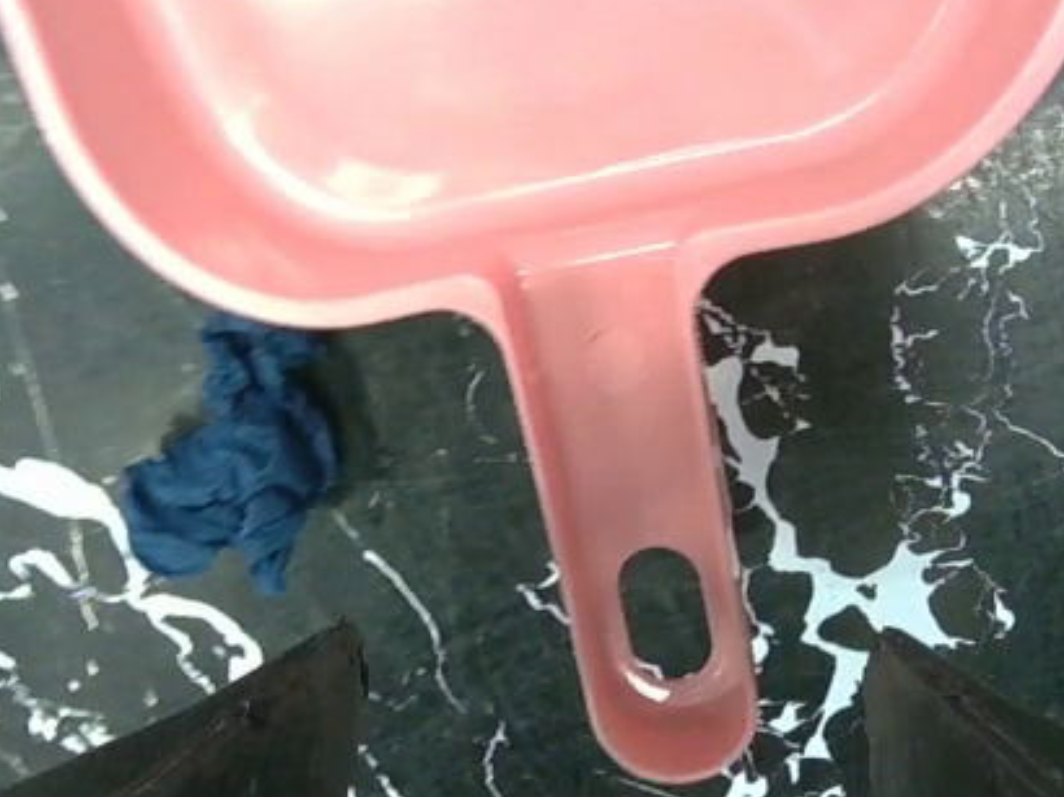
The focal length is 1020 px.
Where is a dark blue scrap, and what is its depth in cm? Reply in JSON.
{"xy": [240, 481], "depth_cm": 17.8}
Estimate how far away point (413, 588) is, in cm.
20.8
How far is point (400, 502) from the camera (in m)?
0.198
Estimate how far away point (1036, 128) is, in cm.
15.2
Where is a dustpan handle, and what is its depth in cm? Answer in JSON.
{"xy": [598, 333], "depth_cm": 14.2}
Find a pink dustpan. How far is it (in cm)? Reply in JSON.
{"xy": [517, 107], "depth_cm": 15.7}
